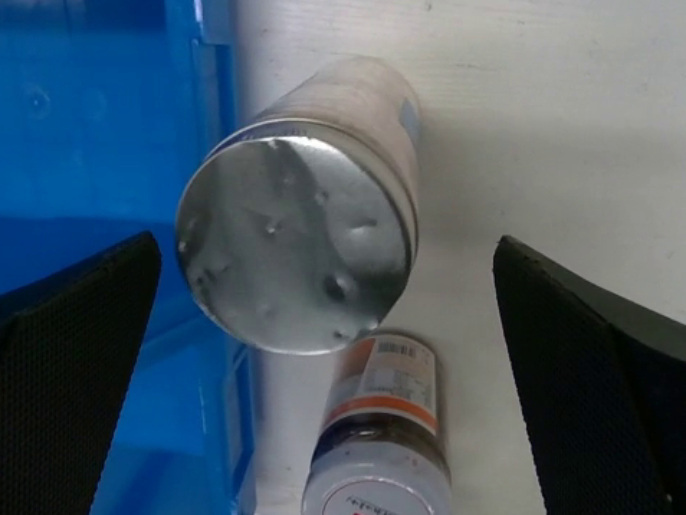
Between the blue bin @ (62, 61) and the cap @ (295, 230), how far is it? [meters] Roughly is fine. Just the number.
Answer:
0.21
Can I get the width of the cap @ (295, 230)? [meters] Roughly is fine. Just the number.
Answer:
0.05
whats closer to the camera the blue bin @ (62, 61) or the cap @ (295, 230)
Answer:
cap
